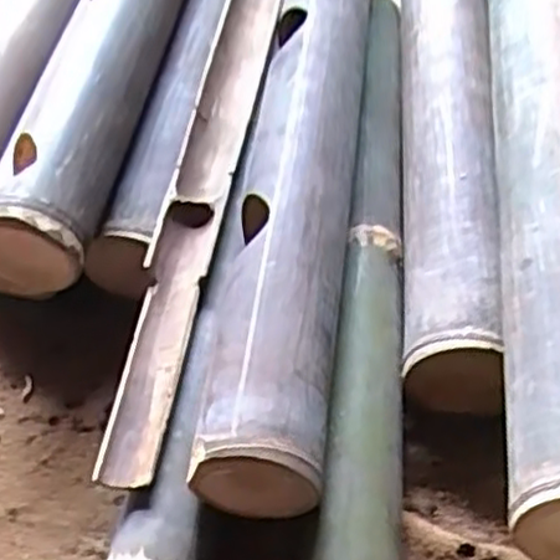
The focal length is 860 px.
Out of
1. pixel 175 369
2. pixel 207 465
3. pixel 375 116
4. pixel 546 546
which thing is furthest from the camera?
pixel 375 116

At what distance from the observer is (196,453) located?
475mm

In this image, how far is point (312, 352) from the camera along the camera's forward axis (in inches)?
19.79

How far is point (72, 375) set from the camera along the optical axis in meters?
0.614

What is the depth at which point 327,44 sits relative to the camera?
656mm

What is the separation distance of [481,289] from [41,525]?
325 millimetres

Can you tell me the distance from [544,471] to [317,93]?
0.334 metres

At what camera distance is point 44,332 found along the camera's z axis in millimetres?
645

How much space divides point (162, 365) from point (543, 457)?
245 mm

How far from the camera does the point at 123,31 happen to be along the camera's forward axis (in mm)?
703

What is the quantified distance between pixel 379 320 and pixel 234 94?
26.1 cm

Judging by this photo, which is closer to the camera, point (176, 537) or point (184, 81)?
point (176, 537)

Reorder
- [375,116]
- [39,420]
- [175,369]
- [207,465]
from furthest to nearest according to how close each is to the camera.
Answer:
[375,116], [39,420], [175,369], [207,465]

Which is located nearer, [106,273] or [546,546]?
[546,546]

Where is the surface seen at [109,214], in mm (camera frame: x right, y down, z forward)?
(-120, -46, 613)

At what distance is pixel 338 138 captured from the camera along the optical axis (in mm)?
616

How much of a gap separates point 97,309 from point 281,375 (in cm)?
21.3

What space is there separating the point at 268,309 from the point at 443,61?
1.007ft

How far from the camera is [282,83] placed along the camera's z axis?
2.180 ft

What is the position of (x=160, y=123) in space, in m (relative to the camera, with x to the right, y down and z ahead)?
(-0.092, -0.120, 0.678)

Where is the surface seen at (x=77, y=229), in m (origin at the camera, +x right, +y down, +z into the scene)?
(-0.132, -0.033, 0.563)

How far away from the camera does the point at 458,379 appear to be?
547 millimetres
